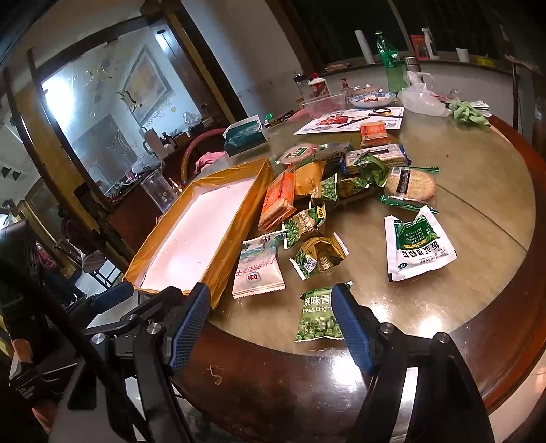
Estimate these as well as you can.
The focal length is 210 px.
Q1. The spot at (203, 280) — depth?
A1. The depth is 22.6 cm.

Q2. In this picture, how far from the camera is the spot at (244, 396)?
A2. Depth: 17.1 cm.

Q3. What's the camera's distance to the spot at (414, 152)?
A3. It's 33.5 cm away.

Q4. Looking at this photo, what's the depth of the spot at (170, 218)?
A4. The spot at (170, 218) sits about 45.1 cm away.

